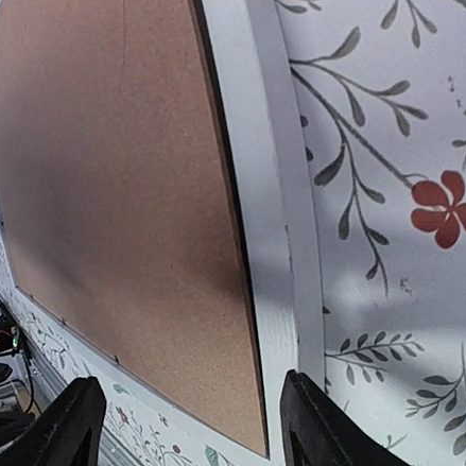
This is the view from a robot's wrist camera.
> Tell me how far the end effector's fingertips are from the brown backing board at (103, 126).
118mm
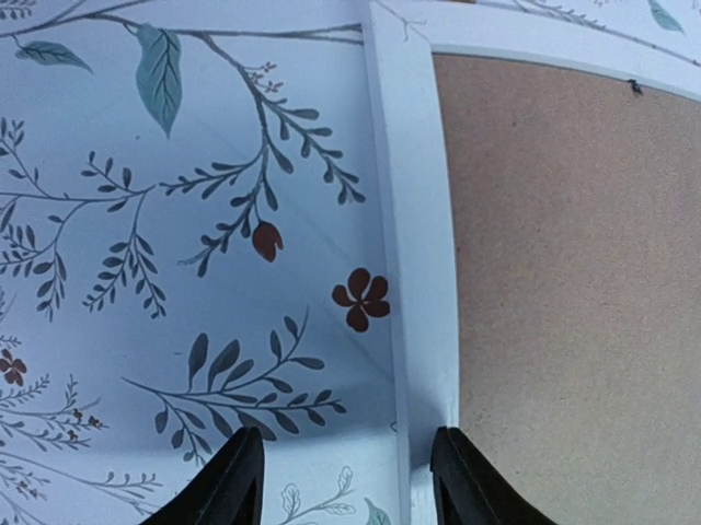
> Tell me how far the end effector's fingertips are from the brown backing board at (575, 186).
104mm
